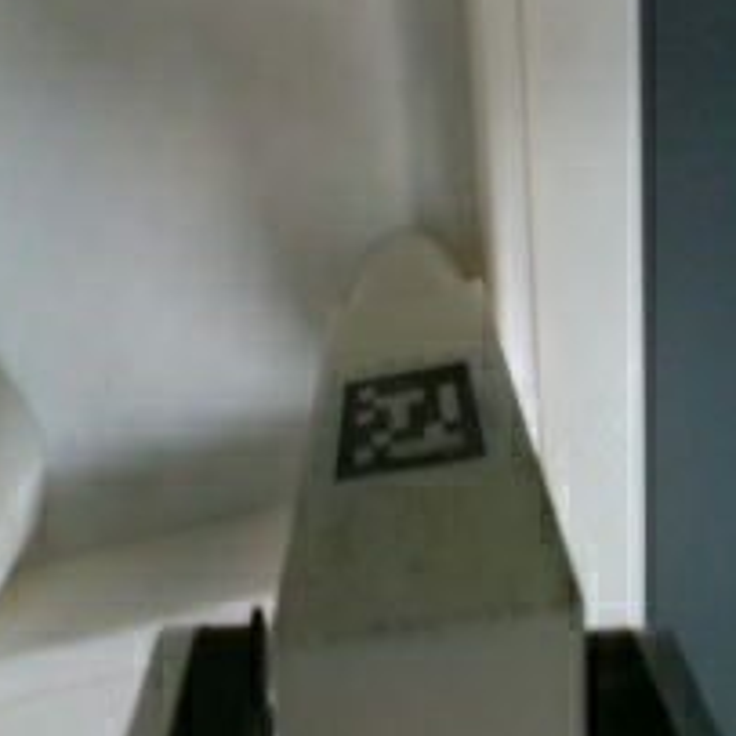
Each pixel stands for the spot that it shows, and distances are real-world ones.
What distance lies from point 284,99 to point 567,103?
63 mm

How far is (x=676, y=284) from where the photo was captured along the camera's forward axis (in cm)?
14.1

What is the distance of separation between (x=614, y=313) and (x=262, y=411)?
84 millimetres

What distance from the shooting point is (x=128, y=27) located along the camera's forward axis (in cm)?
13.1

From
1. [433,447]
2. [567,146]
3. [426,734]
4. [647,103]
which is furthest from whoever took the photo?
[647,103]

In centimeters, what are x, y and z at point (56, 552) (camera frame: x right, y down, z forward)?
(-8.5, 2.8, 15.7)

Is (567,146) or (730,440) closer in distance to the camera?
(567,146)

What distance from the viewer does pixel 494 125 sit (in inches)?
4.25

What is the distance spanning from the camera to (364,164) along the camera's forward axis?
0.443ft

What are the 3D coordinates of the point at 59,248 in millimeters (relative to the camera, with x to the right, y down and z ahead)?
(-76, -17, 142)

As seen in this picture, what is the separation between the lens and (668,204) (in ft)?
0.452

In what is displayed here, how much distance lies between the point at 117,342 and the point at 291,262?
0.046 metres

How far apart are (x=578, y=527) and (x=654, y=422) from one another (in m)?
0.040

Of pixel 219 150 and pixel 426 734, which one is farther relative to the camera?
pixel 219 150

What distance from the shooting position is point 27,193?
13.9 centimetres

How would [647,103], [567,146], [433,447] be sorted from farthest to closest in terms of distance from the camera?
1. [647,103]
2. [567,146]
3. [433,447]

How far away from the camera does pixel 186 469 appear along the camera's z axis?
5.96 inches

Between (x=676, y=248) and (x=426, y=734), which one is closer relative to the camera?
(x=426, y=734)

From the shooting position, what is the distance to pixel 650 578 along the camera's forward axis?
157 millimetres

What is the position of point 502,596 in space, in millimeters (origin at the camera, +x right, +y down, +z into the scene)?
(13, 13, 57)

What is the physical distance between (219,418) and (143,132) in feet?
0.142

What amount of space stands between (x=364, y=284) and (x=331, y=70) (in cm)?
2.9

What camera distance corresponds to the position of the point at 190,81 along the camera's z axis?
13.3cm
